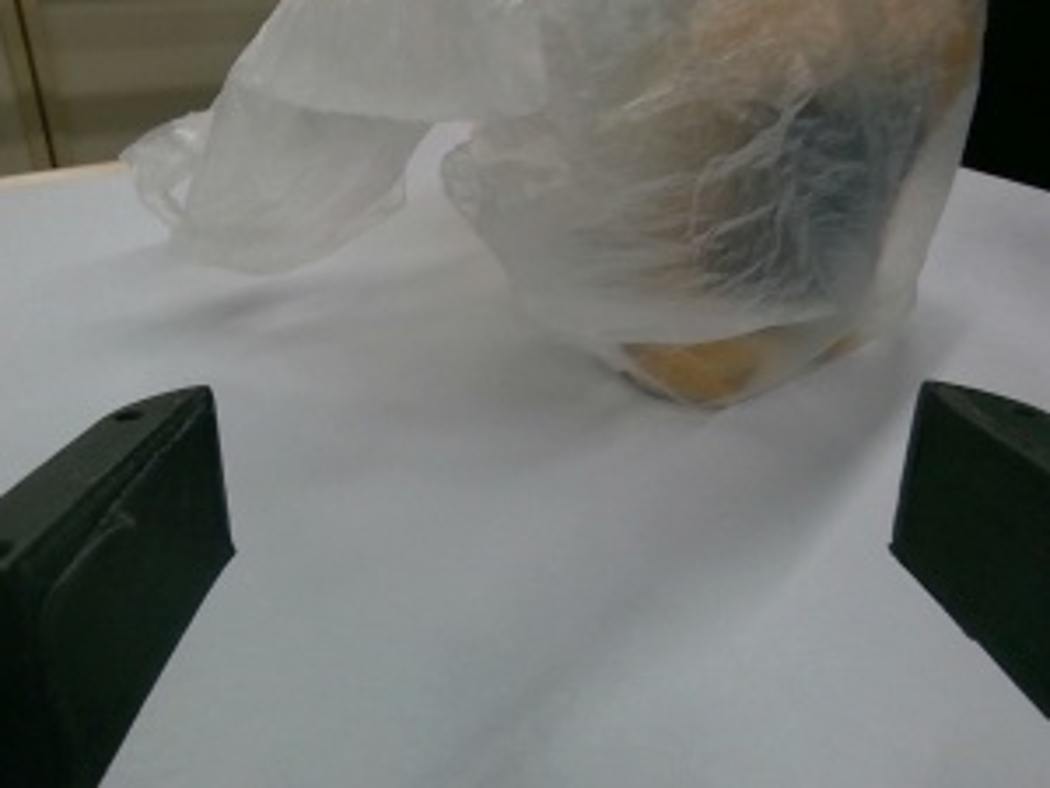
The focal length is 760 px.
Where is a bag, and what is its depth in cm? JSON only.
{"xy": [656, 141], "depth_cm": 16.9}
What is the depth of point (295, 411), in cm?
26.1
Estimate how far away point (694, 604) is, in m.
0.207
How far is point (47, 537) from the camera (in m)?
0.062
